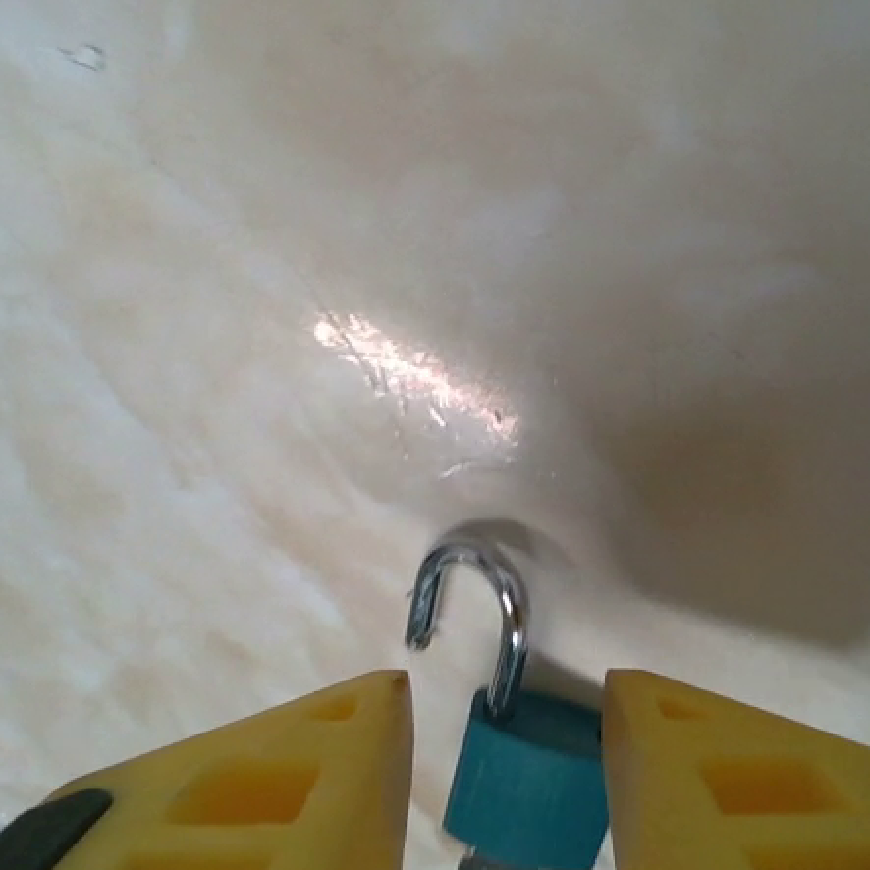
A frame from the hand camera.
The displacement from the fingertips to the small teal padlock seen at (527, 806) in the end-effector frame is 0.3cm right, 2.6cm down and 0.6cm forward.
